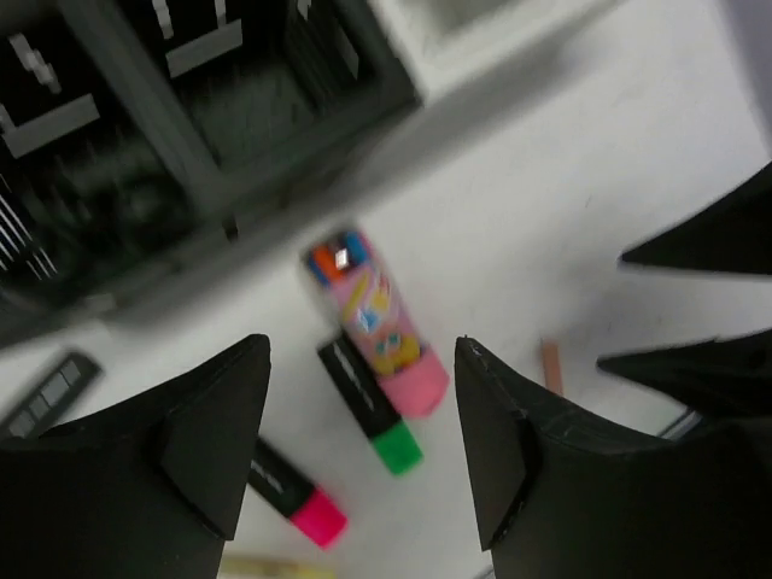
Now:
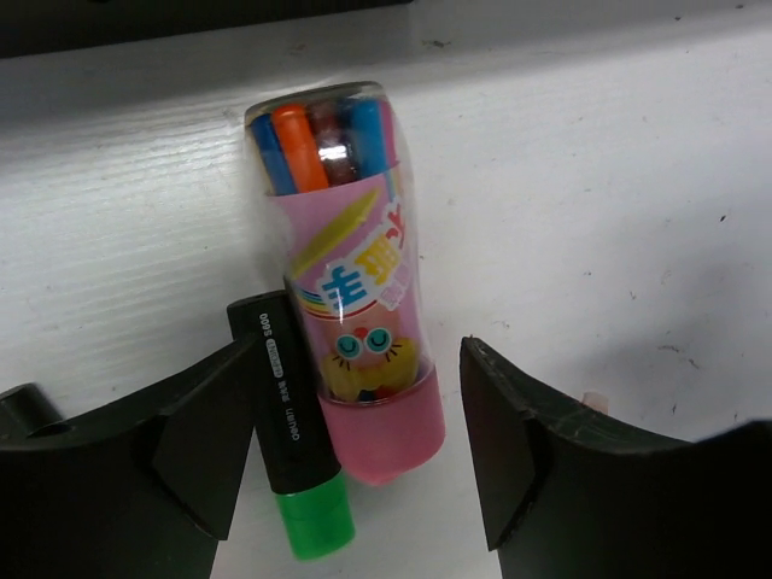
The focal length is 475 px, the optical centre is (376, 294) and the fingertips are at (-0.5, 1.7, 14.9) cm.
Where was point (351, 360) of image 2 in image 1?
[384, 354]
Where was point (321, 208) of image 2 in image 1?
[346, 287]
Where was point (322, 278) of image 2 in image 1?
[357, 320]
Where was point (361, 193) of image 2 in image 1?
[361, 274]
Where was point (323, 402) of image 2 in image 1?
[380, 383]
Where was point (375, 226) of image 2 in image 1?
[372, 286]
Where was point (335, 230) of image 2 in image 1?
[355, 295]
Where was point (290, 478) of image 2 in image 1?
[374, 430]
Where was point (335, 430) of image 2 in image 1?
[389, 395]
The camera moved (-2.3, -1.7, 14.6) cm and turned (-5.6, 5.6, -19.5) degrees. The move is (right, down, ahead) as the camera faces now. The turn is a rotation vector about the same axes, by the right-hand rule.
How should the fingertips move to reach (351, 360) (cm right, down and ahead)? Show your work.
Match in image 1: (384, 354)
Lens distortion: small
Corrected for the turn = (384, 354) rotated by (5.6, -5.6, 19.5) degrees = (326, 300)
Shift in y = 300 - 360 = -60 px
Pixels from centre = 300 - 294 = 6 px
Depth = (focal length · move down - pixels from centre · move ahead) / shift = (475 · (-1.7) - 6 · 14.6) / (-60) = (-807.5 - 87.6) / (-60) = -895.1 / (-60) = 14.9 cm
Right of the camera = (x - centre x) · depth / focal length = (351 - 376) · 14.9 / 475 = -0.8 cm
Down from the camera = (y - centre y) · depth / focal length = (360 - 294) · 14.9 / 475 = 2.1 cm
From the fingertips = (right, down, depth) - fingertips = (-0.8, 2.1, 14.9) - (-0.5, 1.7, 14.9) = (-0.3, 0.4, 0.0) cm
Between the fingers? yes
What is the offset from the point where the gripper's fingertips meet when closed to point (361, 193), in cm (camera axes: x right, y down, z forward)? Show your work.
Match in image 1: (361, 274)
Lens distortion: small
Corrected for the turn = (361, 274) rotated by (5.6, -5.6, 19.5) degrees = (330, 216)
Shift in x = 330 - 361 = -31 px
Pixels from centre = 330 - 376 = -46 px
Depth = (focal length · move right - pixels from centre · move ahead) / shift = (475 · (-2.3) - (-46) · 14.6) / (-31) = (-1092.5 - (-671.6)) / (-31) = -420.9 / (-31) = 13.6 cm
Right of the camera = (x - centre x) · depth / focal length = (361 - 376) · 13.6 / 475 = -0.4 cm
Down from the camera = (y - centre y) · depth / focal length = (193 - 294) · 13.6 / 475 = -2.9 cm
From the fingertips = (right, down, depth) - fingertips = (-0.4, -2.9, 13.6) - (-0.5, 1.7, 14.9) = (0.1, -4.6, -1.3) cm
Between the fingers? no
